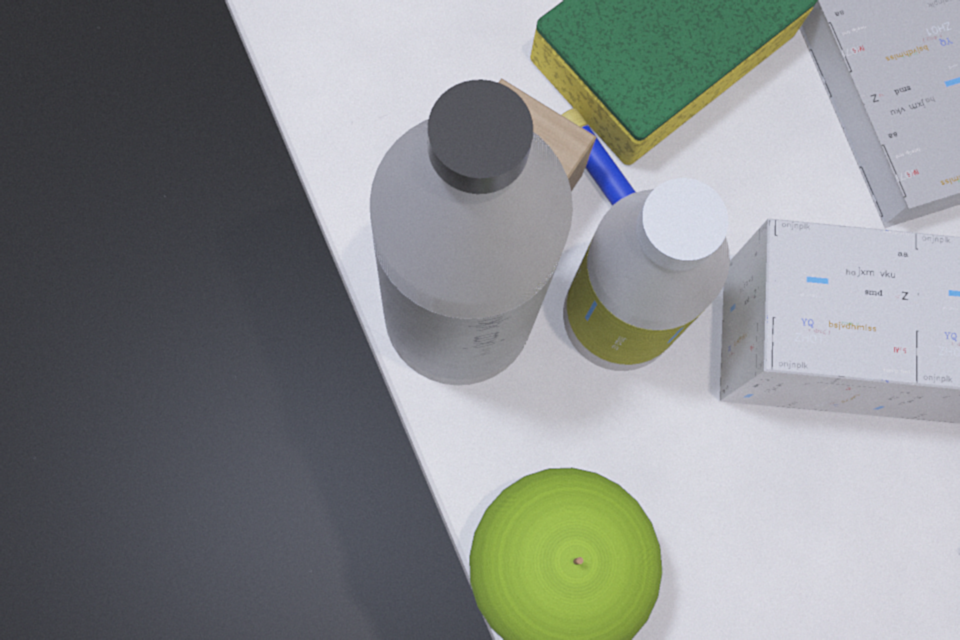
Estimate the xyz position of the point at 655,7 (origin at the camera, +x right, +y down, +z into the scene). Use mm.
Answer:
(81, -144, 531)

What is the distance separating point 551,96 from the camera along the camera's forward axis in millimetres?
559

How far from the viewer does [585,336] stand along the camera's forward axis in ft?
1.64

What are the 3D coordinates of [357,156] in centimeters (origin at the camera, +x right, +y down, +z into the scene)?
(-5.8, -7.8, 54.7)

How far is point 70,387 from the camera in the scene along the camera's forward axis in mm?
1366

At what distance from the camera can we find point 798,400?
0.51m

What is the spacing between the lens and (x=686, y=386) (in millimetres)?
528

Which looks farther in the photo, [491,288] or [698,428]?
[698,428]

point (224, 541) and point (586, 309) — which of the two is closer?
point (586, 309)

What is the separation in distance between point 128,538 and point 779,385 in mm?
1024

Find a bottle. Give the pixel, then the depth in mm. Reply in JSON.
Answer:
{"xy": [648, 274], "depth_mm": 418}

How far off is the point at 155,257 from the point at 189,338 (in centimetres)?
11.1

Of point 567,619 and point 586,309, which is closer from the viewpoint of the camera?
point 567,619

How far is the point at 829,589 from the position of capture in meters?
0.51

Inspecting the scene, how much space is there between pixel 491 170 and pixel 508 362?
0.20 meters

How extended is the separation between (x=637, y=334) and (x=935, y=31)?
0.742 feet

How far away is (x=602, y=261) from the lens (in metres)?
0.43

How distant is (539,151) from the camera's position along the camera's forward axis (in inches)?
14.58
